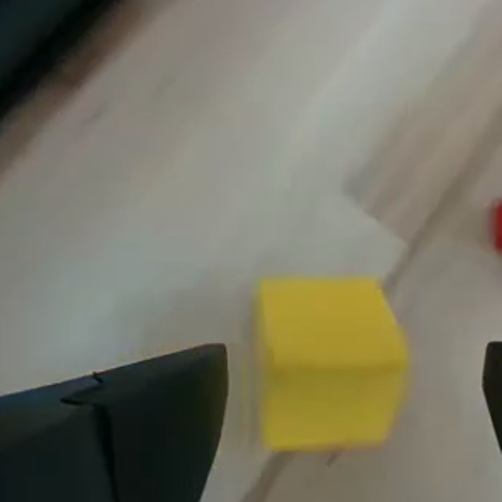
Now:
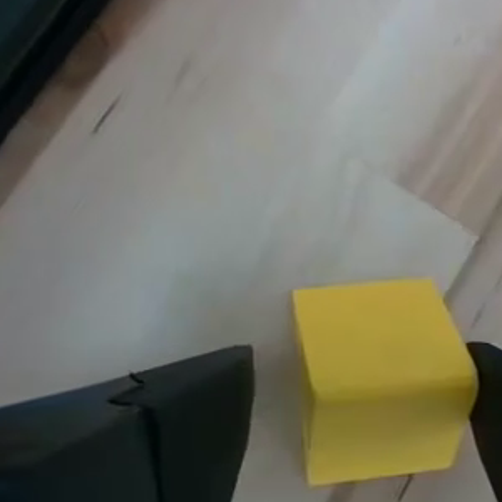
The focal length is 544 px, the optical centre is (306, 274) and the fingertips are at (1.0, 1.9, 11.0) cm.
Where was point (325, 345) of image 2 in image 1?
[287, 327]
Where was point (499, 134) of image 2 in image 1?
[429, 165]
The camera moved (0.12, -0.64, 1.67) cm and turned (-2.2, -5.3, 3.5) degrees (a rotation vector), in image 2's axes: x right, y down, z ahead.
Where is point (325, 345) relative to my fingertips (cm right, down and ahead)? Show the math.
Same point in image 1: (287, 327)
Lens distortion: small
With the camera's turn undone = (287, 327) rotated by (2.2, 5.3, -3.5) degrees = (340, 306)
Shift in y = 306 - 345 = -39 px
Pixels from centre = 306 - 274 = 32 px
Depth = (focal length × move down - pixels from centre × move ahead) / shift = (544 × (-0.64) - 32 × 1.67) / (-39) = (-348.16 - 53.44) / (-39) = -401.6 / (-39) = 10.3 cm
Right of the camera = (x - centre x) × depth / focal length = (325 - 306) × 10.3 / 544 = 0.4 cm
Down from the camera = (y - centre y) × depth / focal length = (345 - 274) × 10.3 / 544 = 1.3 cm
From the fingertips = (right, down, depth) - fingertips = (0.4, 1.3, 10.3) - (1.0, 1.9, 11.0) = (-0.6, -0.6, -0.7) cm
Would closing now pinch that exact spot? yes
